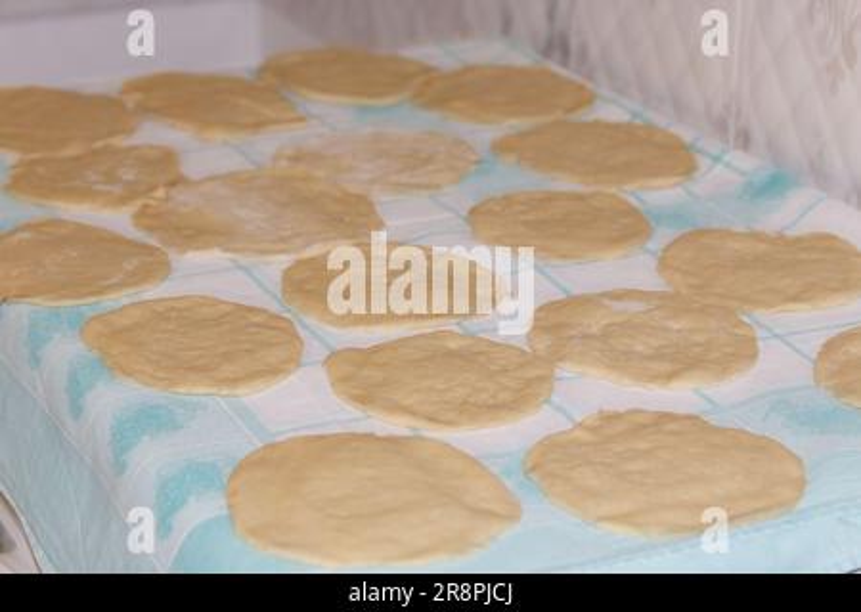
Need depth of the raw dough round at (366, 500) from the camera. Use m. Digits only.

1.048

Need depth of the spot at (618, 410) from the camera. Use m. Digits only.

1.130

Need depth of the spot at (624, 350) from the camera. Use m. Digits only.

1.179

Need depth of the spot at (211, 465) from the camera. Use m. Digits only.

1.072

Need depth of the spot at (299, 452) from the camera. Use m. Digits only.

1.080

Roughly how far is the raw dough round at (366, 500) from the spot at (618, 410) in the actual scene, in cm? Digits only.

14.5

